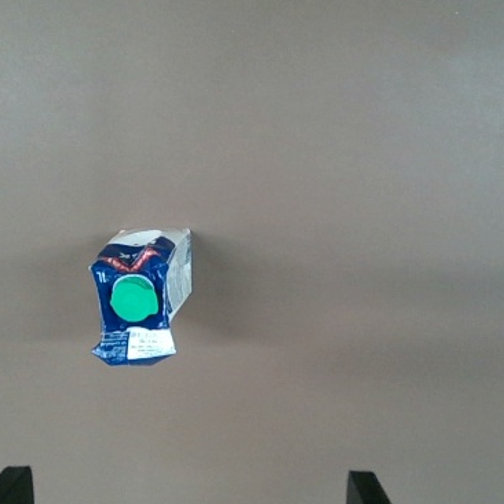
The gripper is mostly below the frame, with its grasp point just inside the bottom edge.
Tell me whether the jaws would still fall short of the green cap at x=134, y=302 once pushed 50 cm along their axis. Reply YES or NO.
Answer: NO
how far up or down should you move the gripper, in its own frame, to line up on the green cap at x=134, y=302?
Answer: 2.5 cm up
